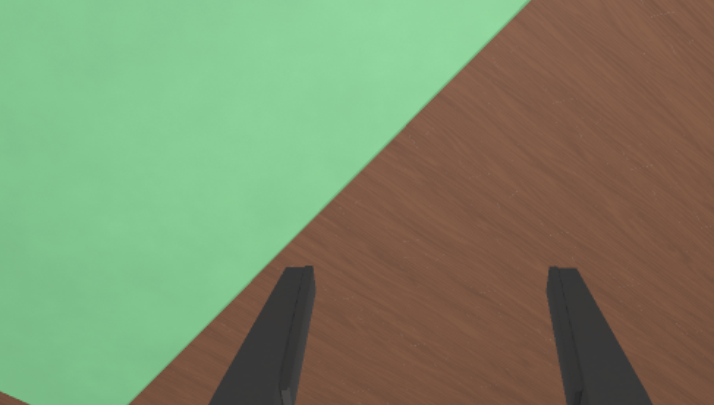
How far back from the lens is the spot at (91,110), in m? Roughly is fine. Looks like 0.44 m.
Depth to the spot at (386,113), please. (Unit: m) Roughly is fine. Somewhere near 0.43 m.
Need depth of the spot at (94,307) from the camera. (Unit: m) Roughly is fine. About 0.54 m.
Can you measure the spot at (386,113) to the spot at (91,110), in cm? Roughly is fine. They're about 17 cm apart.
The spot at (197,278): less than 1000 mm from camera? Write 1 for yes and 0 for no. 1
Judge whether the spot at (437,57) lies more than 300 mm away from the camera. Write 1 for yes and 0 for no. 1
